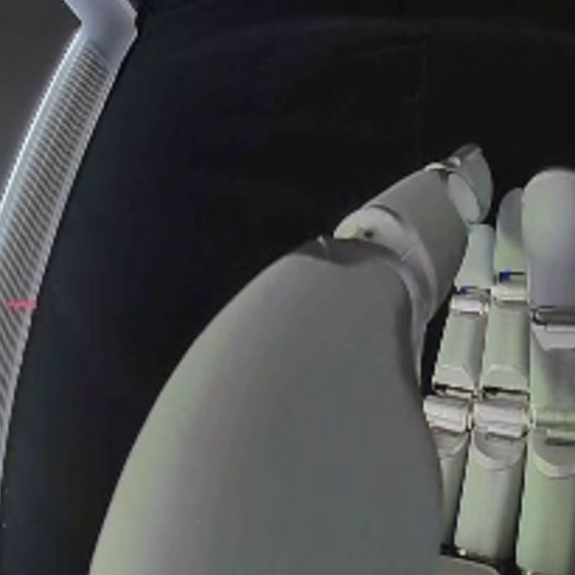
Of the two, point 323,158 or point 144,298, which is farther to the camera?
point 144,298

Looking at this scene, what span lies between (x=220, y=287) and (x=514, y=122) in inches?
28.17

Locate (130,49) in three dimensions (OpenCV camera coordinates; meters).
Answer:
(-0.852, -0.982, 1.818)

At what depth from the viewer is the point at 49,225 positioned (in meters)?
1.578

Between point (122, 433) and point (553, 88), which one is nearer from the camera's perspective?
point (553, 88)

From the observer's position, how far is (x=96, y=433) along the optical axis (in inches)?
42.80

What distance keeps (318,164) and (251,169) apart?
0.673ft

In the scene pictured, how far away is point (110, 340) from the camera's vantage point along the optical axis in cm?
114.5

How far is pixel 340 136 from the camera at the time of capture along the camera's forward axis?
0.852 metres

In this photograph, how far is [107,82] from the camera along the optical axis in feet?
5.872

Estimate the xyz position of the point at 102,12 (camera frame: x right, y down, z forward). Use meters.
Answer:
(-1.034, -1.157, 1.781)

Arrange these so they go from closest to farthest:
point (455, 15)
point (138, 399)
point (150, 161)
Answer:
point (455, 15) < point (138, 399) < point (150, 161)

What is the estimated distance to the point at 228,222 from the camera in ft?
3.190

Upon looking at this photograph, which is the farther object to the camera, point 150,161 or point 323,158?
point 150,161

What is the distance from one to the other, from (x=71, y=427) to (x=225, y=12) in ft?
4.247

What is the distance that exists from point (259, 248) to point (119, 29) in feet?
5.422

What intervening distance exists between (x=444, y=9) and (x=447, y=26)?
0.177ft

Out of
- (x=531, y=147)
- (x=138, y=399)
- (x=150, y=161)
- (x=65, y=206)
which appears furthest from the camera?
(x=65, y=206)

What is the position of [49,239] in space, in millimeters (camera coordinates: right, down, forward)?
(-1078, -184, 1577)

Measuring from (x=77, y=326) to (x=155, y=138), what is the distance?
1.946 ft

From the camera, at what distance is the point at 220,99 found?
1.166m

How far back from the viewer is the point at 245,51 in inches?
46.37

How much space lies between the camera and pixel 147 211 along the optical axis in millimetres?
1210
